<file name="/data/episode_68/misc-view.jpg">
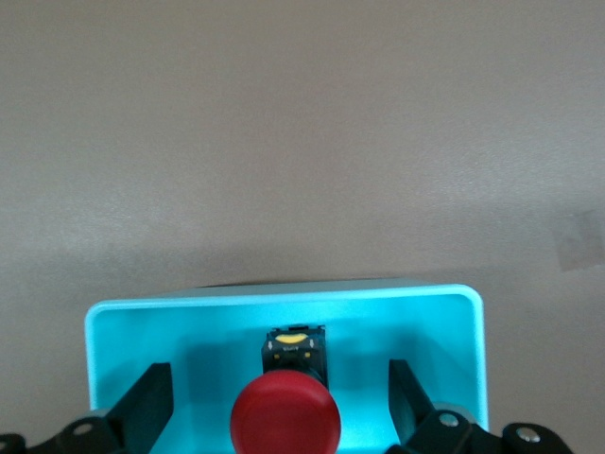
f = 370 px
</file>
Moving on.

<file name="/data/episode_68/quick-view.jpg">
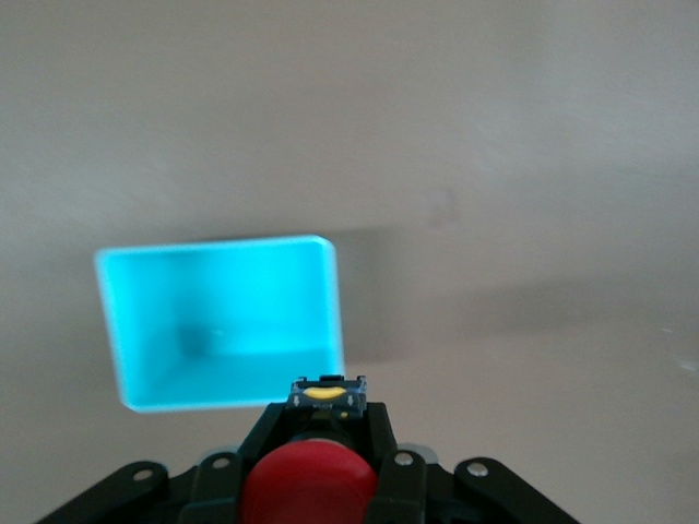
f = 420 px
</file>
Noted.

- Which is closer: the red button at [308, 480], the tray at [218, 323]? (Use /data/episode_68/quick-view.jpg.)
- The red button
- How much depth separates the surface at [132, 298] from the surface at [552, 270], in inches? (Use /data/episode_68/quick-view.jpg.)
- 1.9 in
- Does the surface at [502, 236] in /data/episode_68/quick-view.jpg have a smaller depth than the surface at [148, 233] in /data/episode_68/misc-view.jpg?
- No
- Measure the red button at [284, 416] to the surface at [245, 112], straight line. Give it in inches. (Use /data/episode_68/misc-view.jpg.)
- 6.0 in
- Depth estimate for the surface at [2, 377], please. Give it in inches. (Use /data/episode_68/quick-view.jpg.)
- 13.7 in
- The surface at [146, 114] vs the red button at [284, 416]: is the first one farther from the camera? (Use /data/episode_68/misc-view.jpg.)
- Yes
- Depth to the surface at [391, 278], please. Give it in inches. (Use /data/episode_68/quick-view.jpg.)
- 13.0 in
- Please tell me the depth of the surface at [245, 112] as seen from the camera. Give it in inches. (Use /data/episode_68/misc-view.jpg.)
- 7.9 in
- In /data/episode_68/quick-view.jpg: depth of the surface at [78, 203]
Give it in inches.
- 12.6 in
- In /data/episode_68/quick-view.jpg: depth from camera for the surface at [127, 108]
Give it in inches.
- 12.1 in
